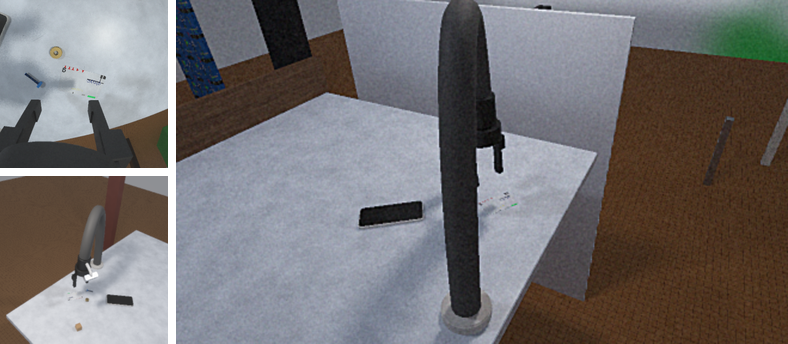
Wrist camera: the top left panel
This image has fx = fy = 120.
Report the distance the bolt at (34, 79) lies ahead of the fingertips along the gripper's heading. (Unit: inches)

Approximately 2.9 in.

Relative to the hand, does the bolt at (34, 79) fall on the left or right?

Left.

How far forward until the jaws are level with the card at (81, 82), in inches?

Approximately 3.3 in.

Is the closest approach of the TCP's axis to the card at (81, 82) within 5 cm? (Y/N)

Y.

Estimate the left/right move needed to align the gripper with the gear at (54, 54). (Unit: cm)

Left by 2.1 cm.

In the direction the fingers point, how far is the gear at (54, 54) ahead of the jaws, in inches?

Approximately 2.8 in.

